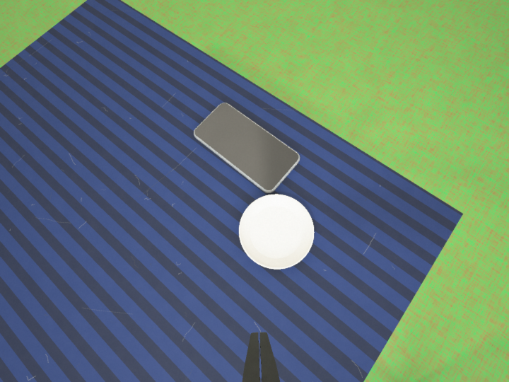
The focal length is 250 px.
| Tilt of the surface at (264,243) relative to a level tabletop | 0 deg |
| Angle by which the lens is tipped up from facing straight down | 18 deg |
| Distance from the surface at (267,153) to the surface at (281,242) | 12.5 cm |
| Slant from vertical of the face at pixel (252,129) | 90 deg |
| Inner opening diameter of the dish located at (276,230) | 9.1 cm |
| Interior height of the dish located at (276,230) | 1.1 cm |
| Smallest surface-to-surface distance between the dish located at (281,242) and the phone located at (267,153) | 0.9 cm |
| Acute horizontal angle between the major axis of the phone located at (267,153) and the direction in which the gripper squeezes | 43 deg |
